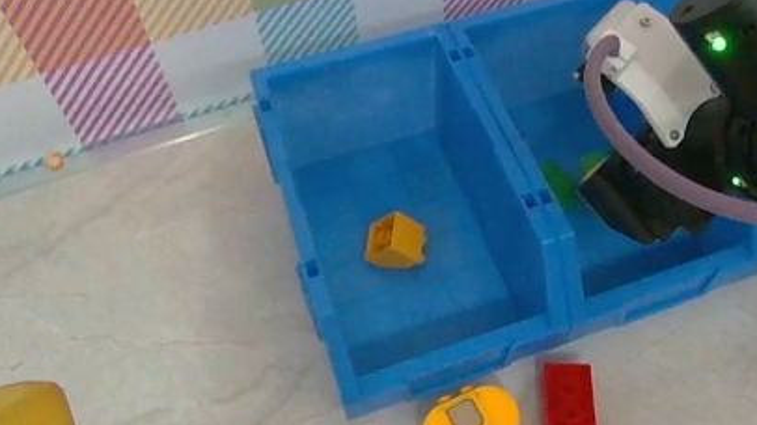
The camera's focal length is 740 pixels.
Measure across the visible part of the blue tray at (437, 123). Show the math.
Actual size ~ 24.8 cm
Opposite edges: (489, 14), (574, 337)
Size in the image = sqrt((574 - 489)**2 + (337 - 14)**2) = 334 px
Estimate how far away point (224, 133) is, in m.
0.644
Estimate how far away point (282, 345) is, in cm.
52.5
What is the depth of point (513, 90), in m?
0.638
